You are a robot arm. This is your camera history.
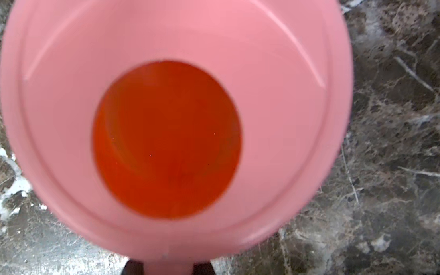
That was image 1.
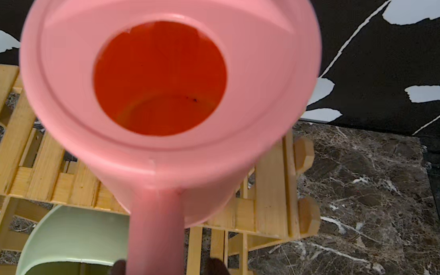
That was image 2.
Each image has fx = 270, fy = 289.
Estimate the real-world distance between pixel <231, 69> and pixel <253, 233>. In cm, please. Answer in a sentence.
The actual distance between pixel <231, 69> and pixel <253, 233> is close to 13 centimetres.

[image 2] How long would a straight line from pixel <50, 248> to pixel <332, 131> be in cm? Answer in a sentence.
The estimated distance from pixel <332, 131> to pixel <50, 248> is 50 centimetres.

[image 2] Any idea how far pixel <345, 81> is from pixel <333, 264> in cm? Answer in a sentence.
Taking depth into account, pixel <345, 81> and pixel <333, 264> are 26 centimetres apart.

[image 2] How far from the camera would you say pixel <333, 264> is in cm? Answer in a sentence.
Measured from the camera, pixel <333, 264> is 46 centimetres away.

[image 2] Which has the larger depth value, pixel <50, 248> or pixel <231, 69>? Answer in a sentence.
Checking pixel <50, 248> against pixel <231, 69>, the farther from the camera turns out to be pixel <50, 248>.

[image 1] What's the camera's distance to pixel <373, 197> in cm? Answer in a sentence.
Pixel <373, 197> appears at a camera distance of 26 centimetres.

